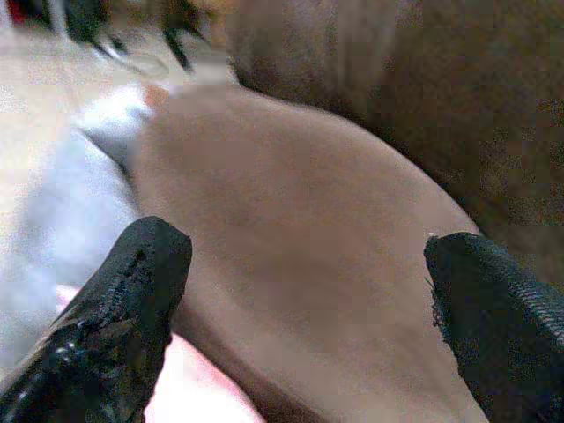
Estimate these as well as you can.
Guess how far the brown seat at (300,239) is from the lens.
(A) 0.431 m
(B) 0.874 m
(A)
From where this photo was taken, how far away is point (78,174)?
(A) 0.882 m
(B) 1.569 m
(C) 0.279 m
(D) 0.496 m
(D)
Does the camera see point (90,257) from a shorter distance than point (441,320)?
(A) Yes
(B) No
(B)
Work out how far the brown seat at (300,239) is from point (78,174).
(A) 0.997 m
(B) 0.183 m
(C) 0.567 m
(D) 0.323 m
(D)
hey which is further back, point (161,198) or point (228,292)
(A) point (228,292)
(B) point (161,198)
(B)
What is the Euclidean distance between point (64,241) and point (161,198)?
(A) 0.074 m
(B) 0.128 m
(B)
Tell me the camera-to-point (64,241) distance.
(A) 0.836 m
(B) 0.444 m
(B)
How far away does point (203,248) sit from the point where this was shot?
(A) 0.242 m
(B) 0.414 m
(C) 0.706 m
(B)
